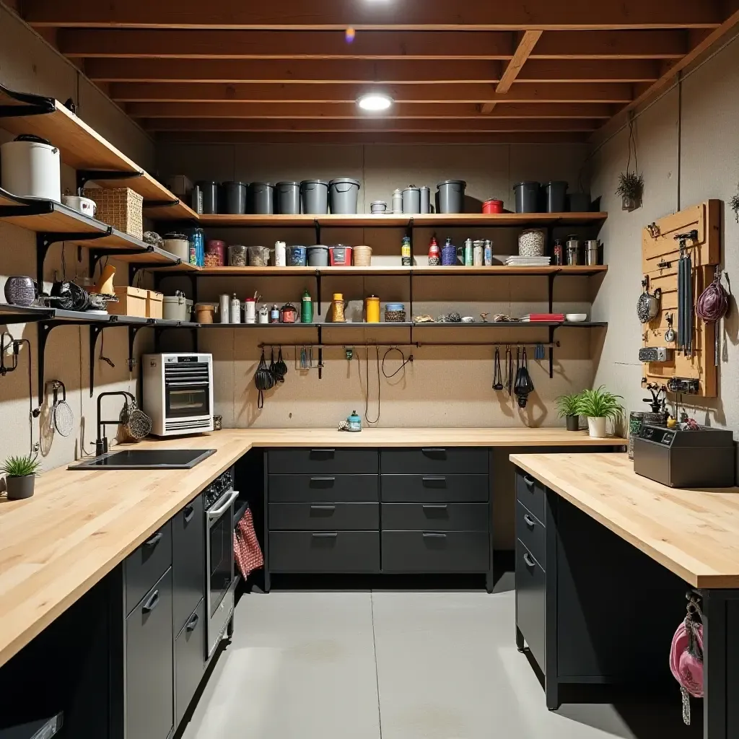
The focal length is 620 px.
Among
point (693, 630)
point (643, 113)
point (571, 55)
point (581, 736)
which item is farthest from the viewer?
point (643, 113)

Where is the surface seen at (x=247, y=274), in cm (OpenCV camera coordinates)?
(-83, -65, 423)

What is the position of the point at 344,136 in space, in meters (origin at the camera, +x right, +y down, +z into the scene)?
(-0.17, -1.60, 4.25)

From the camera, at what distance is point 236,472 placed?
411cm

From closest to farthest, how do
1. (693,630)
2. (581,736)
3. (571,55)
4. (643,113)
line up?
1. (693,630)
2. (581,736)
3. (571,55)
4. (643,113)

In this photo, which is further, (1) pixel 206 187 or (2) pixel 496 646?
(1) pixel 206 187

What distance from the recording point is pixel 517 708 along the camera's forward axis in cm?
250

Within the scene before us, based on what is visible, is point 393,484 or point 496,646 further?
point 393,484

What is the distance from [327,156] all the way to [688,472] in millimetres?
3098

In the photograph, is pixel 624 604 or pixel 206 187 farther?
pixel 206 187

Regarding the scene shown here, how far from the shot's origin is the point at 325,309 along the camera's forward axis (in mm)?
4336

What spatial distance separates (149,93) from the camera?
11.3 feet

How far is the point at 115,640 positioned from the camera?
5.48ft

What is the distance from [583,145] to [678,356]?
6.76 feet

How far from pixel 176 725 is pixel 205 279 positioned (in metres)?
2.90

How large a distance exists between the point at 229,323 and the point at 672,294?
2626 mm

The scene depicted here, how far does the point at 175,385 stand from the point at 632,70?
3015 millimetres

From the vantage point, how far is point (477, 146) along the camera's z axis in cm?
433

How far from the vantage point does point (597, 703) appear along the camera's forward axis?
255 cm

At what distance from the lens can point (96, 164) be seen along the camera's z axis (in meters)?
2.85

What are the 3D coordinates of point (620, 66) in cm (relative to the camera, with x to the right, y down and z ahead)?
(128, -155, 316)

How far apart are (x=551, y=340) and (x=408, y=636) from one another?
2240 millimetres

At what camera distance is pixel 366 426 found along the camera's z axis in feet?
14.3
